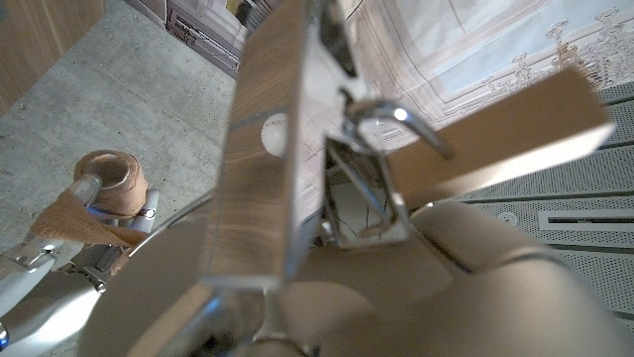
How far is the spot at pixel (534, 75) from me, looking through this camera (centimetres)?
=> It's roughly 44.3 cm from the lens.
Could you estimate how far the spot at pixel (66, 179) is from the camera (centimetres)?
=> Looks like 56.2 cm.
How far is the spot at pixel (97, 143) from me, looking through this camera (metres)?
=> About 0.607 m from the camera.
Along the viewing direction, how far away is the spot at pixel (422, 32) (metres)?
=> Depth: 0.416 m.
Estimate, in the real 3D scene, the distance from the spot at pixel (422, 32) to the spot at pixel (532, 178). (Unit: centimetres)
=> Close to 107.7 cm.
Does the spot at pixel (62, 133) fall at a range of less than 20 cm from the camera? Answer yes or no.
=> No
